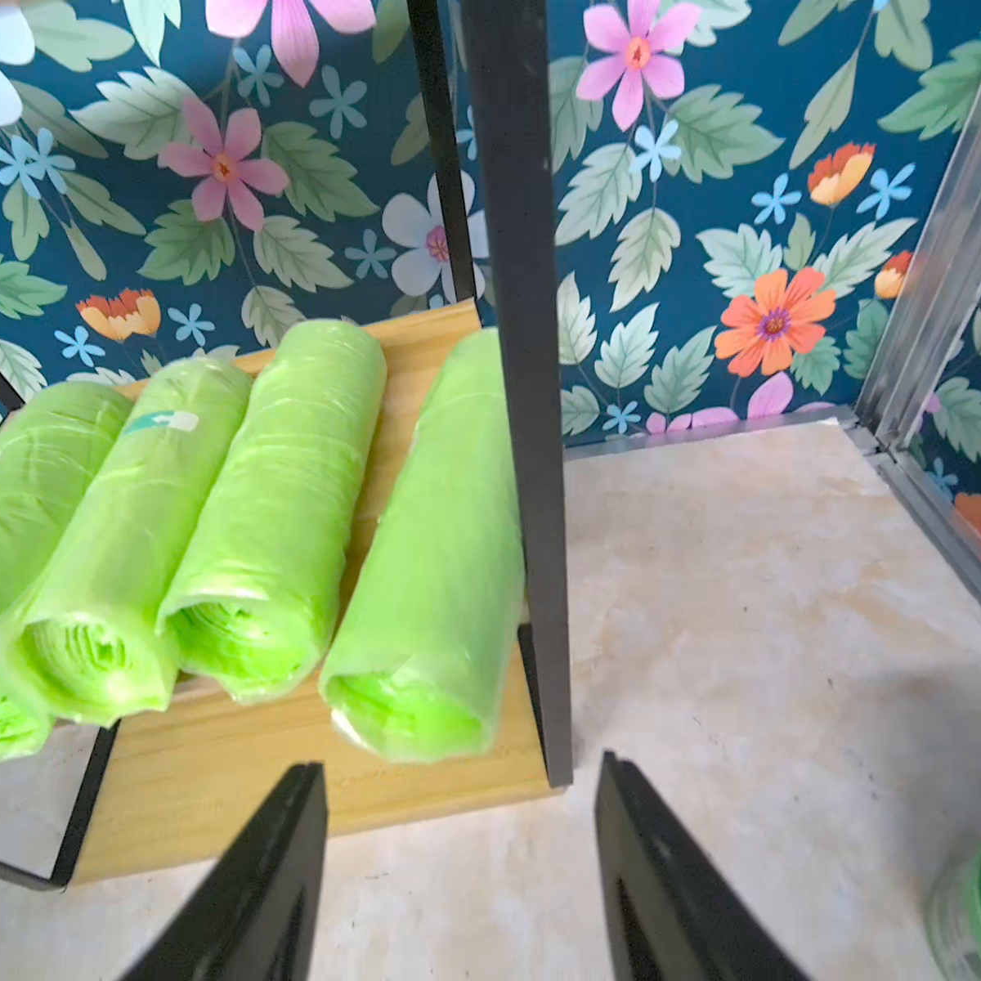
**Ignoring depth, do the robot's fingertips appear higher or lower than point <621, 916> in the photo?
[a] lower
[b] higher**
b

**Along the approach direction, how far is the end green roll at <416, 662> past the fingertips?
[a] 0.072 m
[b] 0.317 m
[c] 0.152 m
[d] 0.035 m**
d

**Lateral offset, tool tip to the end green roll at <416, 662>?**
Left: 0.007 m

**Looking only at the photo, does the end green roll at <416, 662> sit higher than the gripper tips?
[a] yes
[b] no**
a

